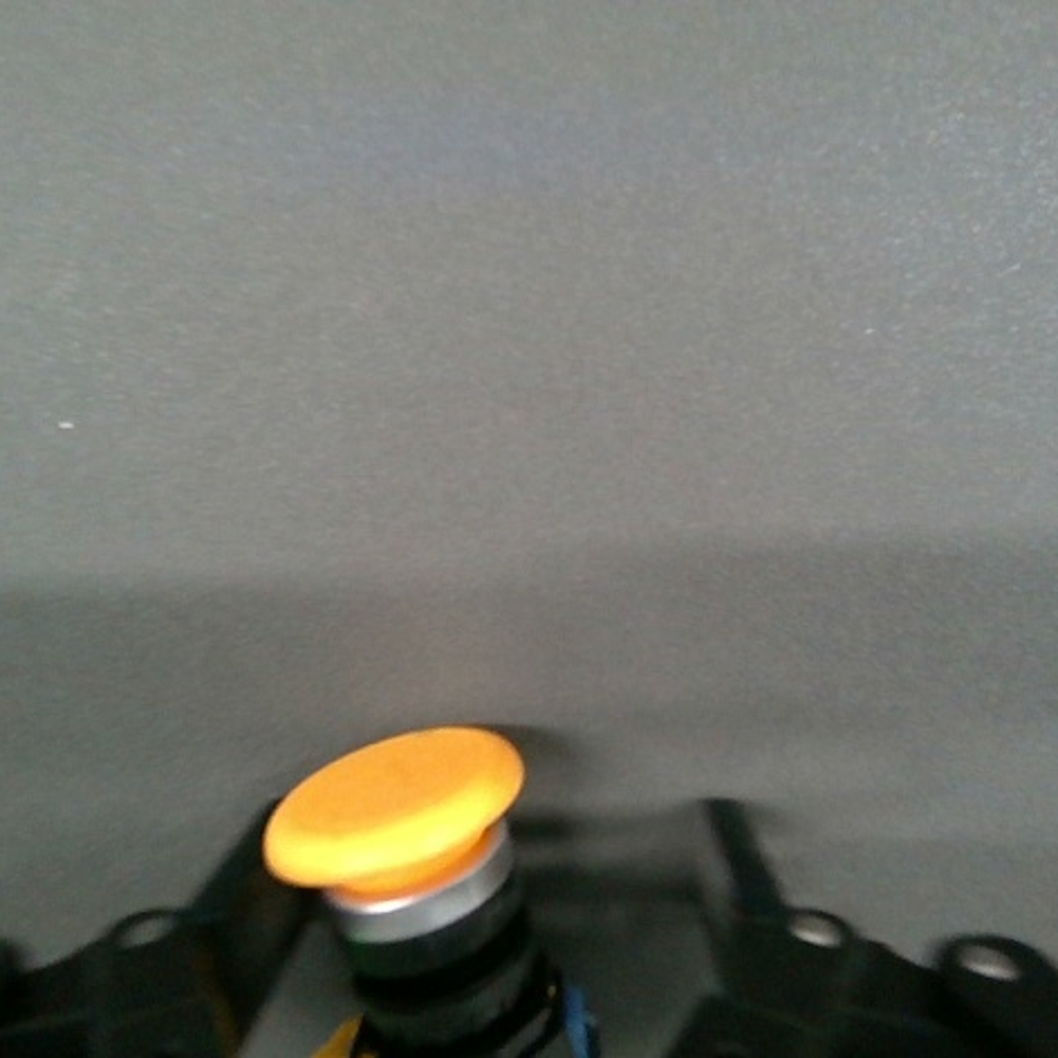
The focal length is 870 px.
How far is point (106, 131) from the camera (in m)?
0.137
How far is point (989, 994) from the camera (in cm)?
9.6
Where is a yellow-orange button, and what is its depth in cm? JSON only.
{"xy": [379, 823], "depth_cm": 12.6}
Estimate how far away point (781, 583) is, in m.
0.144
